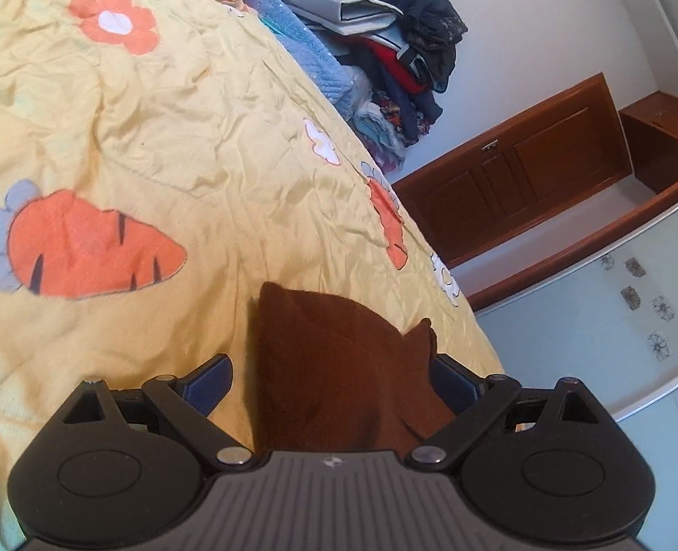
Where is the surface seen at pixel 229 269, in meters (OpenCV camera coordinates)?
(-0.058, -0.003, 0.168)

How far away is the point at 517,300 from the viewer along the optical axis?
4.541ft

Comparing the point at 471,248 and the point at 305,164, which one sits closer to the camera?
the point at 305,164

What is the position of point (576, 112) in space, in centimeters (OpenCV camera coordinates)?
(173.6, -118.4, 171.7)

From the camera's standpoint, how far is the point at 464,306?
585mm

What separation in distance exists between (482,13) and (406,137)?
1.073m

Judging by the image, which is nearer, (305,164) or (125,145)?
(125,145)

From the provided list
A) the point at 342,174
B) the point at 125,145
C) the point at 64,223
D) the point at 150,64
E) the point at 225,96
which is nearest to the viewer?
the point at 64,223

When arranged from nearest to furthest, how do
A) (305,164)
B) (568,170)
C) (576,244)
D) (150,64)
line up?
1. (150,64)
2. (305,164)
3. (576,244)
4. (568,170)

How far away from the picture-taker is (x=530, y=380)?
3.459 ft

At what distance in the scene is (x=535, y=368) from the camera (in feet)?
3.526

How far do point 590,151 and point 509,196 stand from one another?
83.1 centimetres

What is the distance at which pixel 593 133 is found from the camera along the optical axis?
1.774 meters

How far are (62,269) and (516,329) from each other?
149.5 cm

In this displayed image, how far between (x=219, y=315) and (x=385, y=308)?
7.45 inches

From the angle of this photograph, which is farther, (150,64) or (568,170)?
(568,170)

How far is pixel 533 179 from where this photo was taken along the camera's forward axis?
2.102 m

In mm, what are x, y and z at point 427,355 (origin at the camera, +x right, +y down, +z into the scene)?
(89, 80, 317)

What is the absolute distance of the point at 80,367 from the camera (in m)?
0.086

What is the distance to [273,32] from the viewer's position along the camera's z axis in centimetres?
55.4

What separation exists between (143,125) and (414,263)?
0.371 meters

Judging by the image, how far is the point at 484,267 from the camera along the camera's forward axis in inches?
95.21

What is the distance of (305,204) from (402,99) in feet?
5.466
